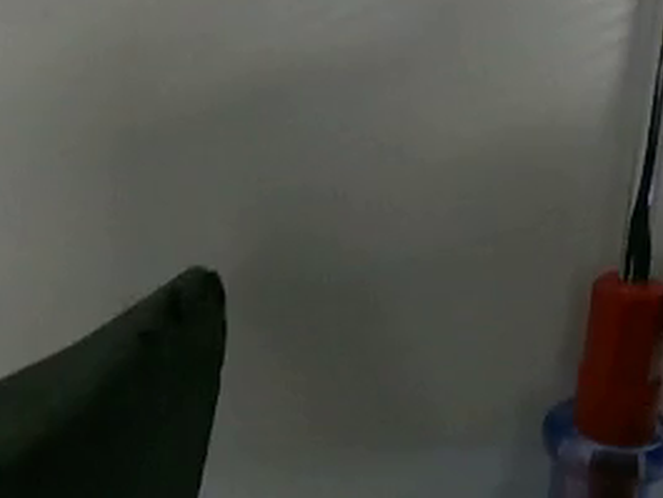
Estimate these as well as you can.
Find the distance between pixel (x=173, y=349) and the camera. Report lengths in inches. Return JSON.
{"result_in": 5.0}
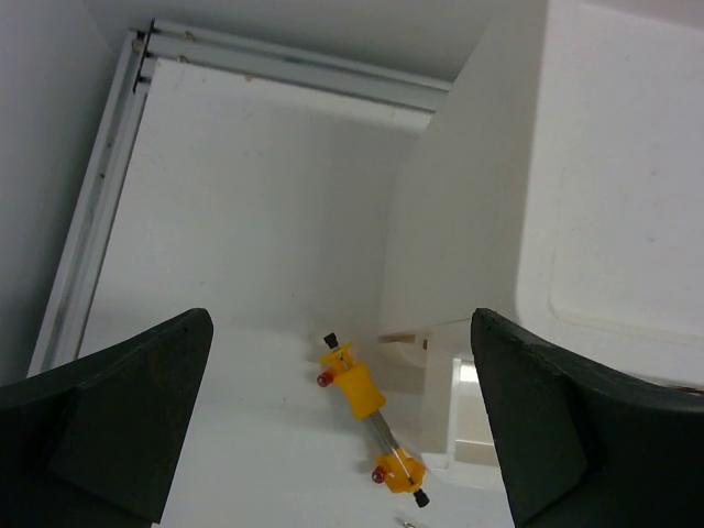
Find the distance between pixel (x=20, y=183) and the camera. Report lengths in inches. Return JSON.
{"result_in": 16.0}
